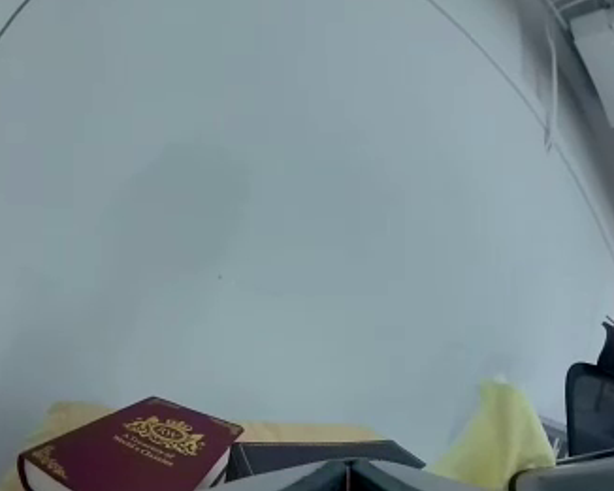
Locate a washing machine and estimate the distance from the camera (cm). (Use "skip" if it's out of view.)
skip
